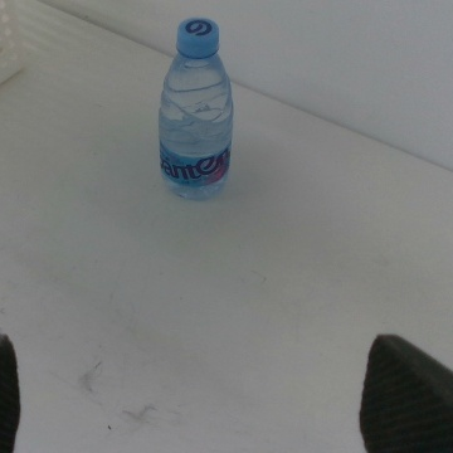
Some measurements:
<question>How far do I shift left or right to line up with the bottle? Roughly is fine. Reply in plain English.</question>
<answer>Just about 2 centimetres right.</answer>
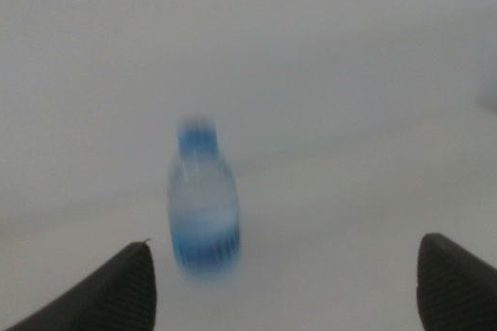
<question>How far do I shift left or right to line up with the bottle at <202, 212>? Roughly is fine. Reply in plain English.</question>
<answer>Just about 6 centimetres left.</answer>
